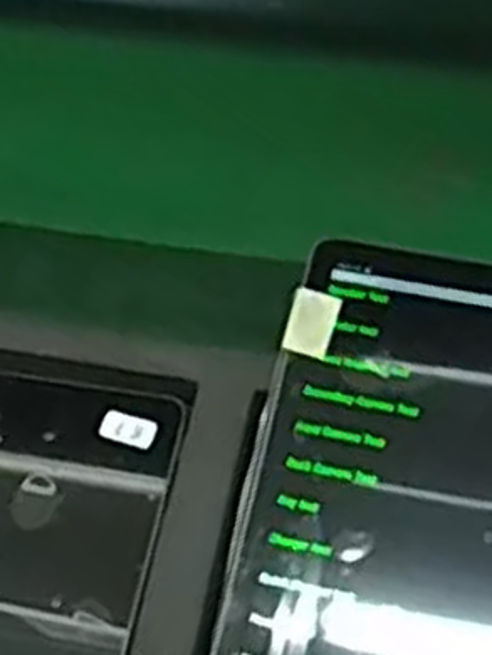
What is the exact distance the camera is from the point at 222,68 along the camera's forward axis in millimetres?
596

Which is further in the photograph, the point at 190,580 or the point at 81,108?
the point at 81,108

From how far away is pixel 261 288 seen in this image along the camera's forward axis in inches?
19.84

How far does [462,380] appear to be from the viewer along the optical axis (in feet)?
1.391

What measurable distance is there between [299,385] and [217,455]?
0.127 feet

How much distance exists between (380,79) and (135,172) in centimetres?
13.0

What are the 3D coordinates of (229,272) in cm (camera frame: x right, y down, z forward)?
(-0.7, -2.4, 50.5)

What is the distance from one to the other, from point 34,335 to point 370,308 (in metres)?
0.128

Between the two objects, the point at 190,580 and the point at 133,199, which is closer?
the point at 190,580

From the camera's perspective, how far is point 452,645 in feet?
1.296

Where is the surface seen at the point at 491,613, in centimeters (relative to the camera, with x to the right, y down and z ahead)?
(8.1, 9.4, 39.8)

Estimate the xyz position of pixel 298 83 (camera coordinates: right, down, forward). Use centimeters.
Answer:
(2.6, -12.2, 58.3)

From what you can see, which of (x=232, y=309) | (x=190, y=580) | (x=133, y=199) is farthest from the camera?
(x=133, y=199)

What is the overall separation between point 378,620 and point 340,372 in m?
0.088

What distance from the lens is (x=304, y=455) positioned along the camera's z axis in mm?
423

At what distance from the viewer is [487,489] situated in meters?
0.410

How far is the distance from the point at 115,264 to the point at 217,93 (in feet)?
0.417

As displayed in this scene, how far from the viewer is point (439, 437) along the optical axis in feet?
1.372

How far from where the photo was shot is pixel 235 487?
1.386 ft

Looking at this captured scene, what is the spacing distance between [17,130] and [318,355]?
0.237m

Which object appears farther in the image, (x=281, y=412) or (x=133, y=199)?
(x=133, y=199)

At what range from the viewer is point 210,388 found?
1.450ft

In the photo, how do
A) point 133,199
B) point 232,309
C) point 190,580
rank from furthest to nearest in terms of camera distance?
point 133,199, point 232,309, point 190,580
